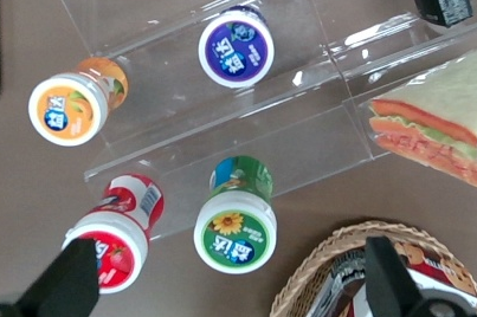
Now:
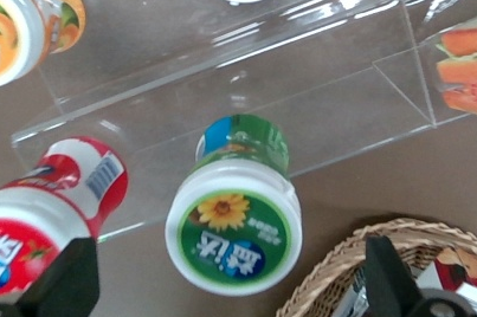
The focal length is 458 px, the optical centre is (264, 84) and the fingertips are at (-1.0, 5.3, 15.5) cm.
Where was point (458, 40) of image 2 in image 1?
[379, 106]
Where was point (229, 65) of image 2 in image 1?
[230, 123]
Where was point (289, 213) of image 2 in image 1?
[267, 223]
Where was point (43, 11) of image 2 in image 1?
[105, 92]
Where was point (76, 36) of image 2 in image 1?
[122, 99]
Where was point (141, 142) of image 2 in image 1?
[171, 175]
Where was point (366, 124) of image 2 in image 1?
[325, 159]
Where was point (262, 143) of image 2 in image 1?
[252, 178]
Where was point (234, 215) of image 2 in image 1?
[234, 225]
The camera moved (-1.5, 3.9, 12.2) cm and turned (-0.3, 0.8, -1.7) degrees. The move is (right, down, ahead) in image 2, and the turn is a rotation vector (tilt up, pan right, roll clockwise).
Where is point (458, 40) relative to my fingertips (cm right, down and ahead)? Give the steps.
In image 1: (379, 106)
Lens distortion: small
Corrected for the turn = (379, 106) rotated by (0.3, -0.8, 1.7) degrees = (372, 107)
Parallax in x = 372 - 458 = -86 px
Pixels from centre = 372 - 264 = 108 px
Depth = (focal length * move right - pixels from centre * move ahead) / parallax = (458 * (-1.5) - 108 * 12.2) / (-86) = (-687 - 1317.6) / (-86) = -2004.6 / (-86) = 23.3 cm
Right of the camera = (x - centre x) * depth / focal length = (458 - 264) * 23.3 / 458 = 9.9 cm
Down from the camera = (y - centre y) * depth / focal length = (40 - 84) * 23.3 / 458 = -2.2 cm
From the fingertips = (right, down, depth) - fingertips = (9.9, -2.2, 23.3) - (-1.0, 5.3, 15.5) = (10.9, -7.5, 7.8) cm
If I closed now, would that point be between the fingertips? no
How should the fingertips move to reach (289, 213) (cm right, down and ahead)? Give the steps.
In image 1: (267, 223)
Lens distortion: small
Corrected for the turn = (267, 223) rotated by (0.3, -0.8, 1.7) degrees = (257, 220)
Parallax in x = 257 - 289 = -32 px
Pixels from centre = 257 - 264 = -7 px
Depth = (focal length * move right - pixels from centre * move ahead) / parallax = (458 * (-1.5) - (-7) * 12.2) / (-32) = (-687 - (-85.4)) / (-32) = -601.6 / (-32) = 18.8 cm
Right of the camera = (x - centre x) * depth / focal length = (289 - 264) * 18.8 / 458 = 1.0 cm
Down from the camera = (y - centre y) * depth / focal length = (213 - 84) * 18.8 / 458 = 5.3 cm
From the fingertips = (right, down, depth) - fingertips = (1.0, 5.3, 18.8) - (-1.0, 5.3, 15.5) = (2.0, 0.0, 3.3) cm
If I closed now, would that point be between the fingertips? no
